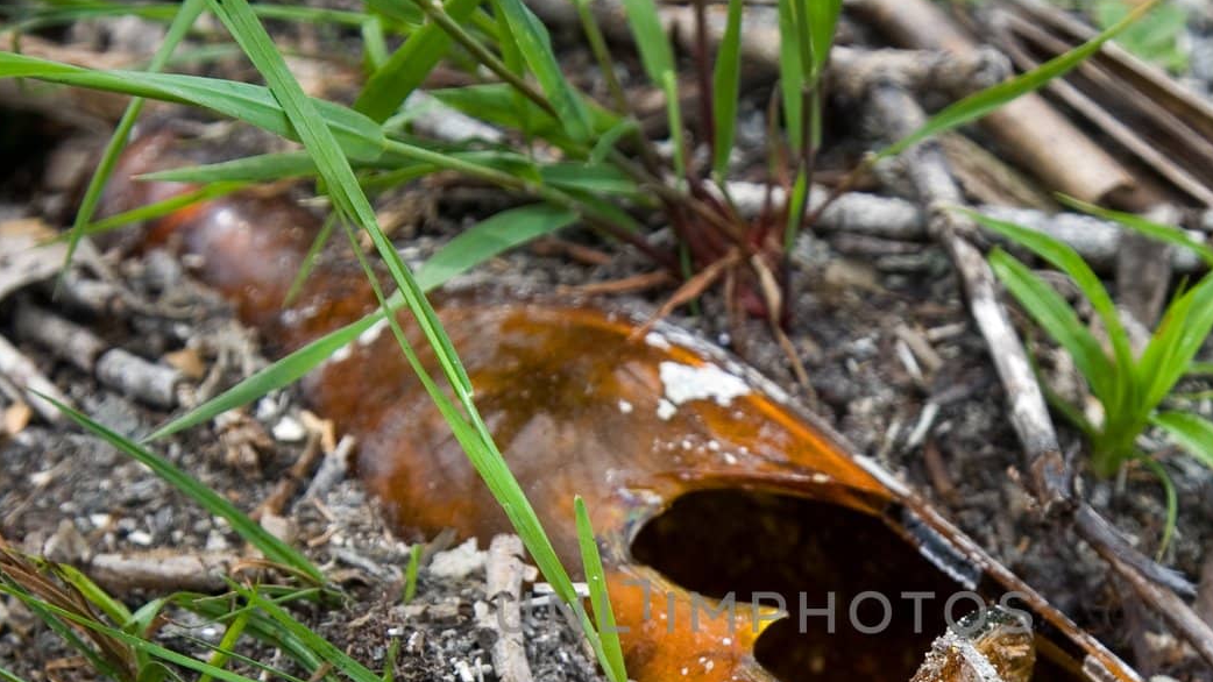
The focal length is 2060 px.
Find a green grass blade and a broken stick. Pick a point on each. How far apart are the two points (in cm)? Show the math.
Green grass blade: at (430, 278), depth ≈ 24.9 cm
Broken stick: at (1055, 467), depth ≈ 25.0 cm
Gap in the image plane ≈ 7.9 cm
Depth gap = 25.0 − 24.9 = 0.1 cm
Total distance = √(gap in the image plane² + depth gap²) = √(7.9² + 0.1²) = 7.9 cm
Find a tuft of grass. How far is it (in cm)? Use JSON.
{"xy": [1163, 361], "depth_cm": 25.3}
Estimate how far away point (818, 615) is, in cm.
26.4
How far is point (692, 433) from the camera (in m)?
0.242
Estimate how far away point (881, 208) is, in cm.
28.8
